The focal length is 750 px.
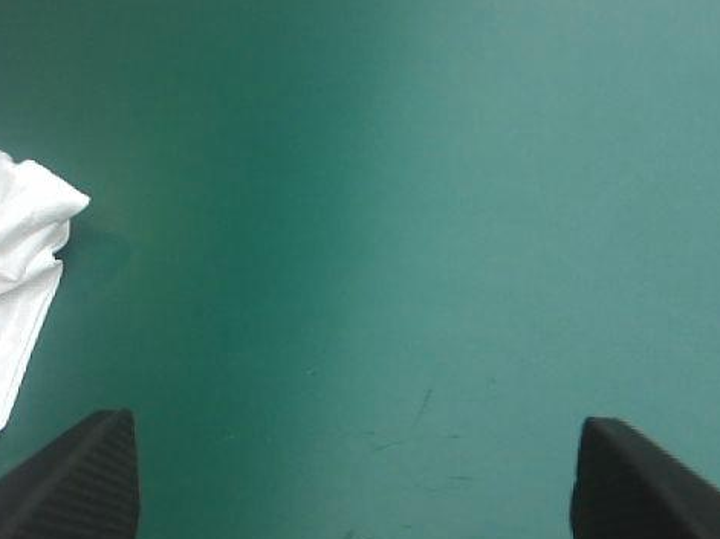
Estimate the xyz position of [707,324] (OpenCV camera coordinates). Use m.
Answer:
(0.191, 0.030, 0.422)

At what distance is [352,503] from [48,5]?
0.443m

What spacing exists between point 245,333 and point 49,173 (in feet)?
0.553

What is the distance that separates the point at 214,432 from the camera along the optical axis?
42.8 cm

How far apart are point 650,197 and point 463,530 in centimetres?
22.5

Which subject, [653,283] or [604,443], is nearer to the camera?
[604,443]

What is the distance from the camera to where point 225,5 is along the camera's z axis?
0.564 m

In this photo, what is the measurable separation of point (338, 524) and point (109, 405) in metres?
0.152

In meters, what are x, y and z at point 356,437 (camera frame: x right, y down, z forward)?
(-0.002, 0.093, 0.418)

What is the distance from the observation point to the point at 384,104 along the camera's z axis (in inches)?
20.09

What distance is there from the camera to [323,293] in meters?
0.457

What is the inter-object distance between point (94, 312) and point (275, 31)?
23.9 cm

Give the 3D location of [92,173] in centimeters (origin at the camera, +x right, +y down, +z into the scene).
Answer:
(-18.2, -6.6, 51.3)

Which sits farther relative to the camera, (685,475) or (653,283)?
(653,283)

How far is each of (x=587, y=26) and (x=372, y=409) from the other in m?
0.300

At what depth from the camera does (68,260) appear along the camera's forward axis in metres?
0.486

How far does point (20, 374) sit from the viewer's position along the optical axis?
1.492 ft

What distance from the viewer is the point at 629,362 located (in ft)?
1.371

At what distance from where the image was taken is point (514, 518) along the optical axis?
391 mm

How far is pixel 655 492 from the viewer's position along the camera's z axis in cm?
9.5
